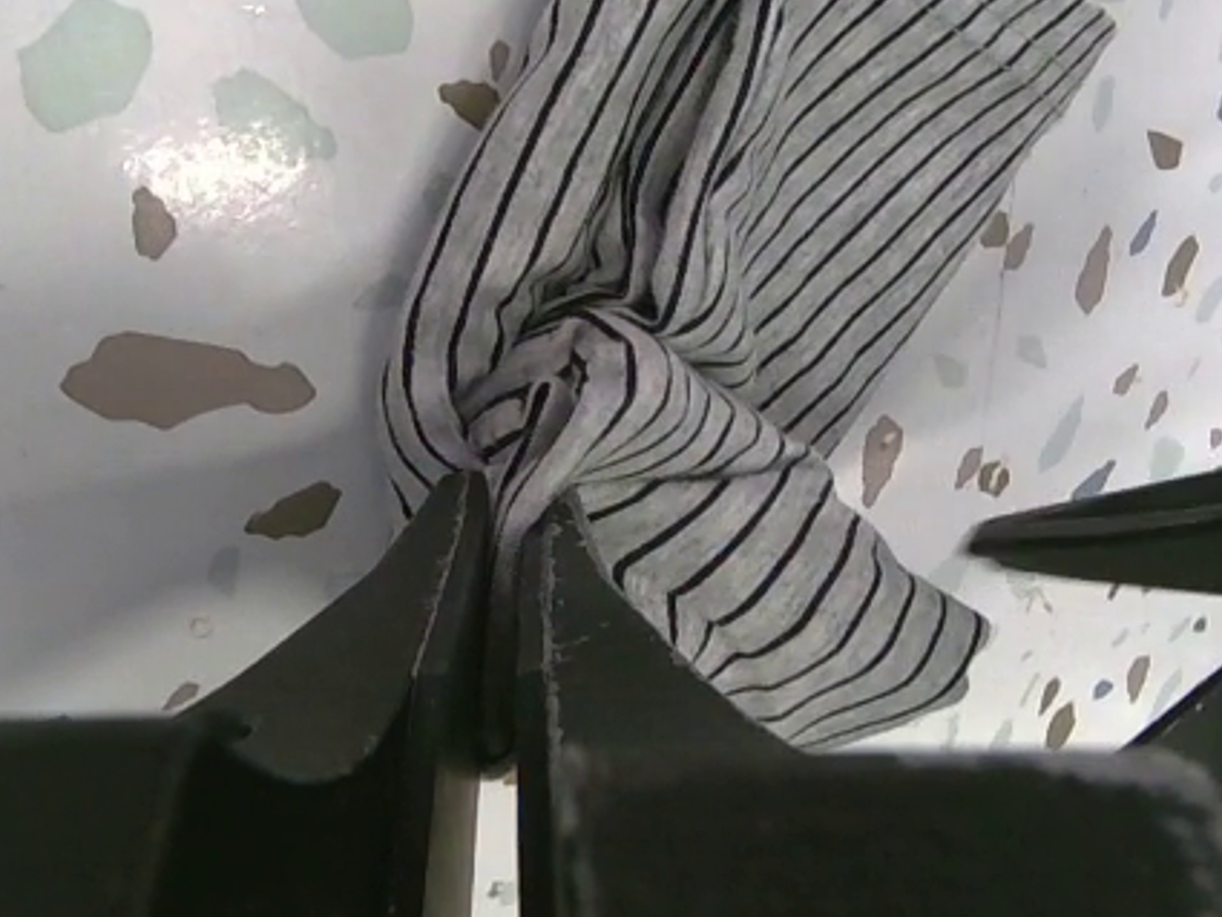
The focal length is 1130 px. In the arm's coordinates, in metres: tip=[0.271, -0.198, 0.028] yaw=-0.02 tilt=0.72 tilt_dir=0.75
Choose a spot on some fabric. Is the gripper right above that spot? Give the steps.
Fabric: pixel (803, 50)
Going straight down, the gripper lands at: (438, 441)
Offset right in the picture ≈ 0.058 m
Offset up in the picture ≈ 0.054 m
Picture right, in the arm's axes = (cos(yaw), sin(yaw)) = (cos(-0.02), sin(-0.02)) = (1.000, -0.020)
Picture up, in the arm's axes = (-sin(yaw), cos(yaw)) = (0.020, 1.000)
Move = offset right × picture right + offset up × picture up = 0.058 × (1.000, -0.020) + 0.054 × (0.020, 1.000) = (0.059, 0.053) m
Target = tip + move = (0.271, -0.198) + (0.059, 0.053) = (0.330, -0.145) m
Length of the move = √(0.059² + 0.053²) = 0.079 m
Lined up (within 0.02 m)? 0.079 ≥ 0.02, so no
